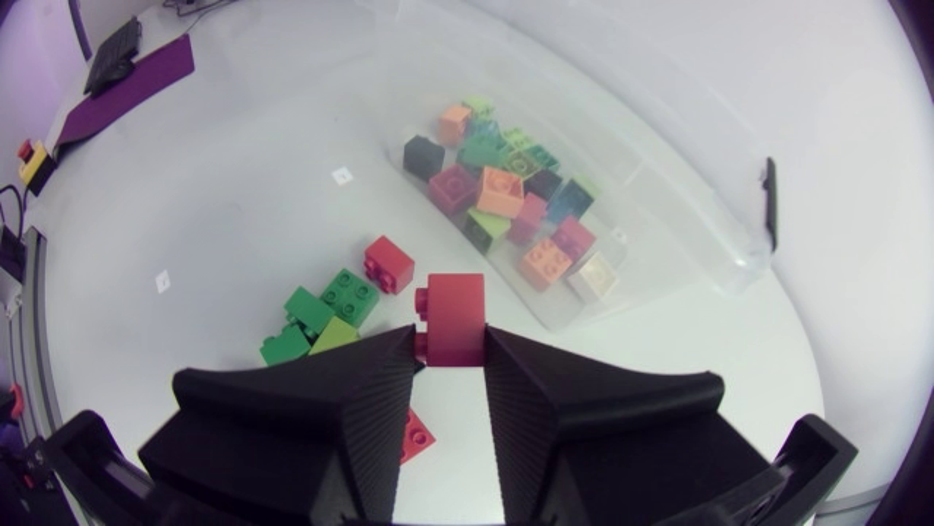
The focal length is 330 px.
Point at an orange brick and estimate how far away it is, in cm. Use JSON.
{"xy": [546, 262], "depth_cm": 20.0}
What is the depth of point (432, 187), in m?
0.271
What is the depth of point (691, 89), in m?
0.190
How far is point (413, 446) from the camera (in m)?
0.177
